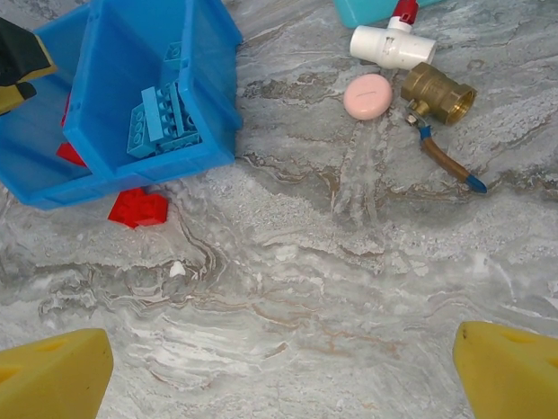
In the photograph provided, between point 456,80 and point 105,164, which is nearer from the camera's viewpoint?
point 456,80

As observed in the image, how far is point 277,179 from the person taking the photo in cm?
38.5

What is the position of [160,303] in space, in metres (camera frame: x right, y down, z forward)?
(-0.133, 0.105, 0.392)

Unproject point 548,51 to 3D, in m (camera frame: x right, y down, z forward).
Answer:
(0.245, -0.143, 0.316)

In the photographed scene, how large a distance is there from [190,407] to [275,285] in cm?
14.5

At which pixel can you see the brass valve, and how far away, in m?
(439, 89), 0.308 m

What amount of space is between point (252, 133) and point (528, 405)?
1.255ft

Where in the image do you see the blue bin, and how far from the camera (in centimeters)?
(170,165), 38.3 centimeters

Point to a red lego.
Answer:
(138, 209)

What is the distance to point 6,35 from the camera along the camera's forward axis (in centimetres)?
33.9

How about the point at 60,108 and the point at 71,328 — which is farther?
the point at 60,108

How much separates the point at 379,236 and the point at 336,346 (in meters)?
0.105

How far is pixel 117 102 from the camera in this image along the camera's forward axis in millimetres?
429

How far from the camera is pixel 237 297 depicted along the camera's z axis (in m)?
0.357

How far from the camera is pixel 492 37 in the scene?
0.341m

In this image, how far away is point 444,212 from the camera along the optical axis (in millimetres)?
306

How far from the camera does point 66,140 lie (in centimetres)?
52.3

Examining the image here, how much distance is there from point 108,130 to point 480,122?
0.393 metres

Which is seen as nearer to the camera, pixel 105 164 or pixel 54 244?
pixel 105 164

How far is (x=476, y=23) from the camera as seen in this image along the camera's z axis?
1.154 feet
